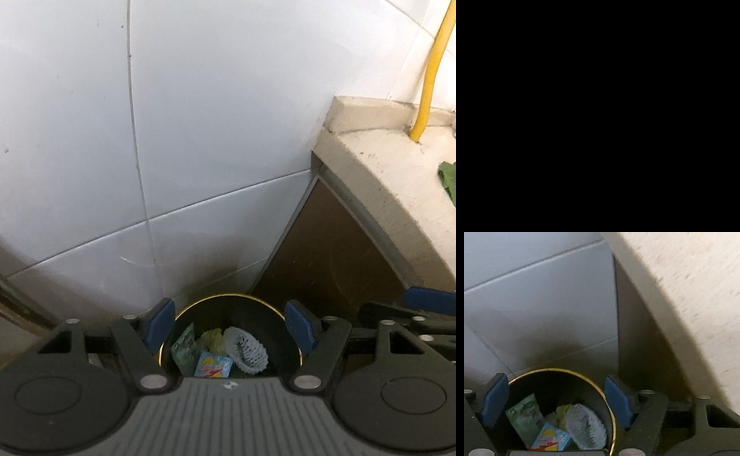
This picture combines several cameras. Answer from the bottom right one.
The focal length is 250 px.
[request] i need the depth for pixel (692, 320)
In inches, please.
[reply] Roughly 6.0 in.
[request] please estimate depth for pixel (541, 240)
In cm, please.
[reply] Looks like 26.8 cm.
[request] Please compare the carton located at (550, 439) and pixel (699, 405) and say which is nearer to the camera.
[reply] Pixel (699, 405) sits closer.
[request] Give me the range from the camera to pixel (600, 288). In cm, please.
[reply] About 37.7 cm.
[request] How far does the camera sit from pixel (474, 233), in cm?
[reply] Around 22.6 cm.
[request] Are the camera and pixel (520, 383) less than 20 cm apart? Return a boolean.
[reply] False
